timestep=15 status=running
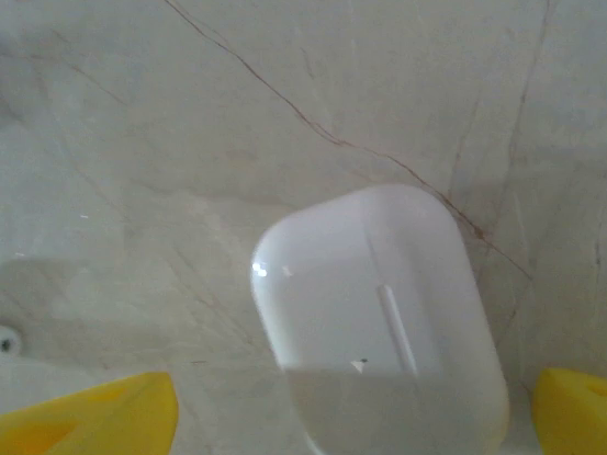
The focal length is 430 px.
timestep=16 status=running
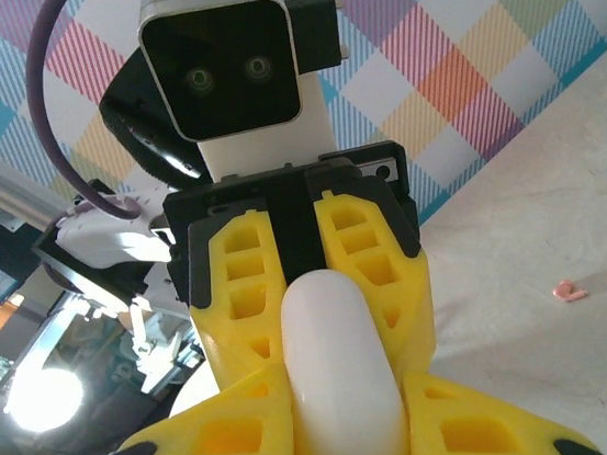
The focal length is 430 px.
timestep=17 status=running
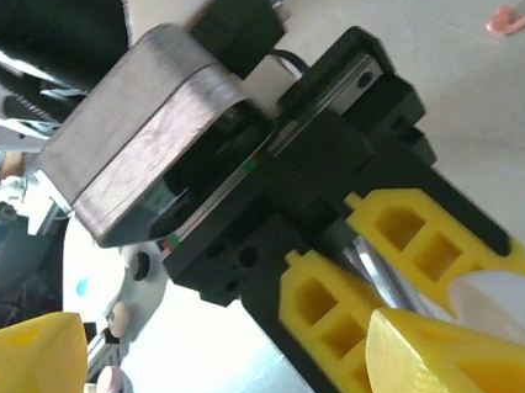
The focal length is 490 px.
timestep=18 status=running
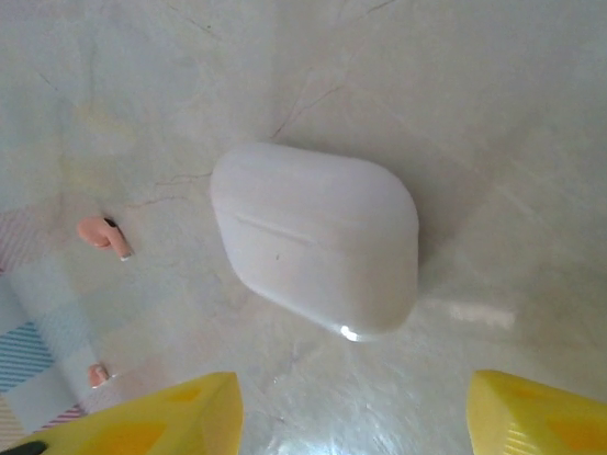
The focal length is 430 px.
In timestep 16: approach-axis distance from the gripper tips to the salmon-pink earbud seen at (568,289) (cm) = 30.4
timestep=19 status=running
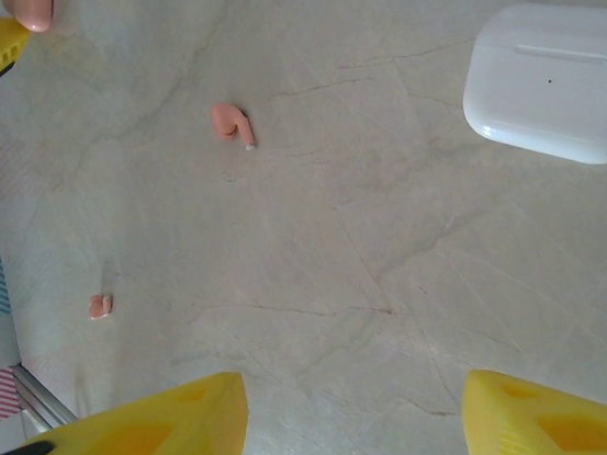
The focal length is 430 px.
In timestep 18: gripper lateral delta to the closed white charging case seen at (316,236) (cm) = left 0.8
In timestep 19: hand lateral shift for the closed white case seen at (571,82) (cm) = right 6.6
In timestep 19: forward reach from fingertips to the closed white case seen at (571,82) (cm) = 6.7
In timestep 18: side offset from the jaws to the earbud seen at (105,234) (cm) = left 13.0
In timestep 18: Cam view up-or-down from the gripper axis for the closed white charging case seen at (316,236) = up
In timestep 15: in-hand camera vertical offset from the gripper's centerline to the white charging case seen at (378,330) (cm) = up 2.1
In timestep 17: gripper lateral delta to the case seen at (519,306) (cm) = right 5.5
